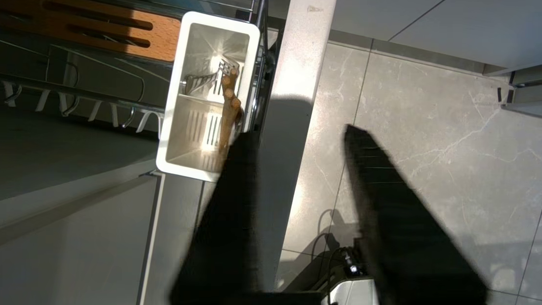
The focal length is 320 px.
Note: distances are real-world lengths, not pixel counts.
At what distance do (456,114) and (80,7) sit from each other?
90.0cm

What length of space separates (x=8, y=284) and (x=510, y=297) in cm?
119.5

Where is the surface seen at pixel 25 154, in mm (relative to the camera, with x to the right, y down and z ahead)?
(-246, 2, 319)

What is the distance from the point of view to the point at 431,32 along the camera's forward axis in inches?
26.10

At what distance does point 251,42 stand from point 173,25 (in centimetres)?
8.4

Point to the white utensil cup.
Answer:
(176, 123)

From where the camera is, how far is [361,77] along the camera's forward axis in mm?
873

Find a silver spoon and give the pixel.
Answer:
(199, 79)

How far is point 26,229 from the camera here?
0.237 m

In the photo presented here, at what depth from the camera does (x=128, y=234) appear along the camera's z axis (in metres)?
0.413

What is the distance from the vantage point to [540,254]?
0.913 m

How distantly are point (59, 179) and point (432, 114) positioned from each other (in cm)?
88.0

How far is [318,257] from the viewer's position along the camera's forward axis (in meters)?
0.922

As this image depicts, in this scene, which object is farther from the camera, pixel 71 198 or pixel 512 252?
pixel 512 252

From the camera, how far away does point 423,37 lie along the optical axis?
0.693 m

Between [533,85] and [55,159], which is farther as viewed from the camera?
[533,85]

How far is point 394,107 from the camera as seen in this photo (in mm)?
880

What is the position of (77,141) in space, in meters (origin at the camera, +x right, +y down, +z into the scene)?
(-0.266, -0.015, 0.438)

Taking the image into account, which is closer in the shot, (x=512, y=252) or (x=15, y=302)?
(x=15, y=302)
